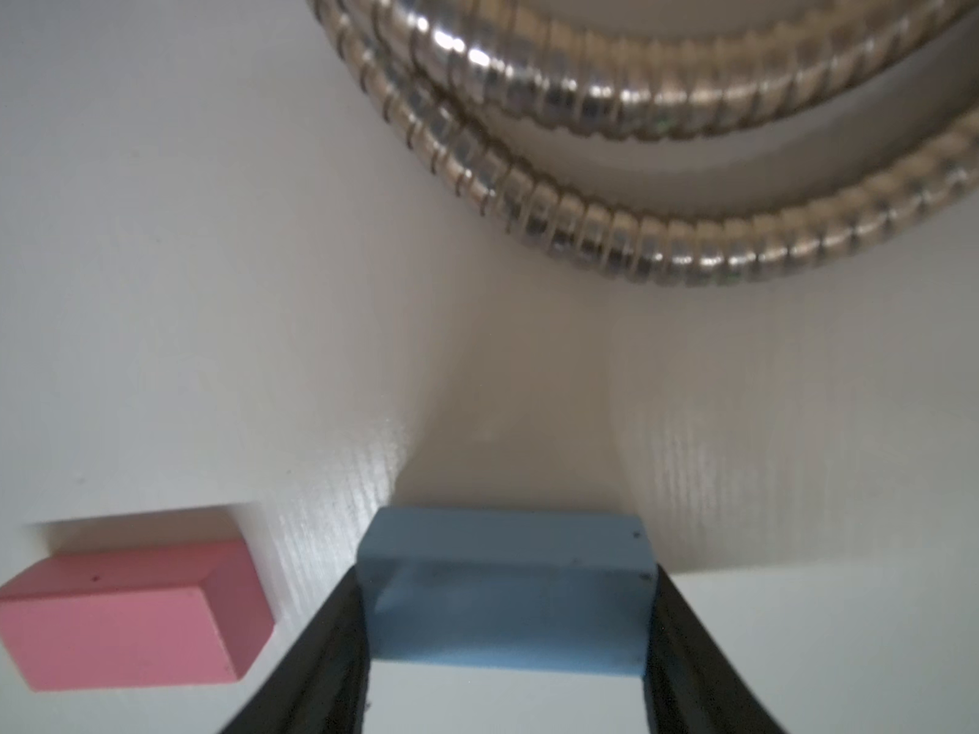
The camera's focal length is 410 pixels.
Please estimate the real-world length of the blue block seen at 485,589, taking its longest visible dimension. I need it in m. Number only.
0.059
between the pink block seen at 150,615 and the hose seen at 623,240 which is further from camera
pink block
